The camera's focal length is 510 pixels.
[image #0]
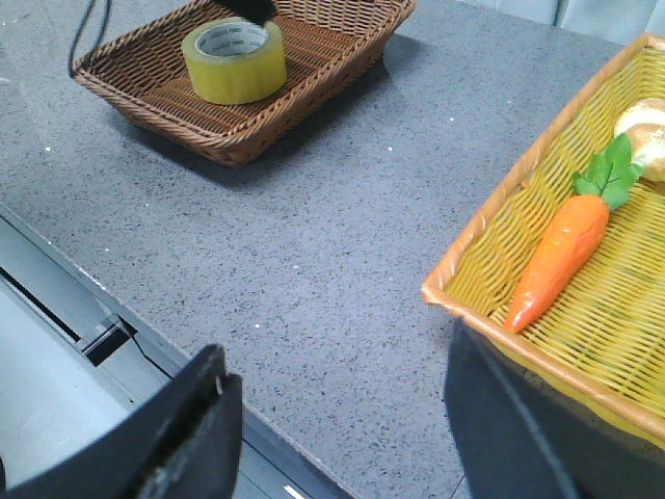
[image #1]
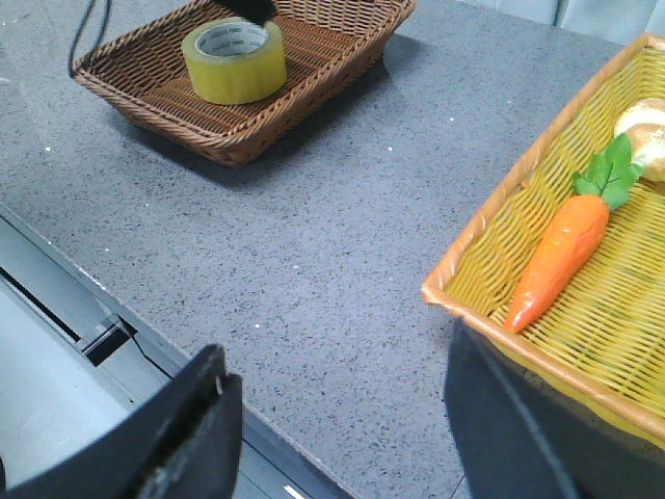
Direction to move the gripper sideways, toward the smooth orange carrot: right.
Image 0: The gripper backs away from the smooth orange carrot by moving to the left.
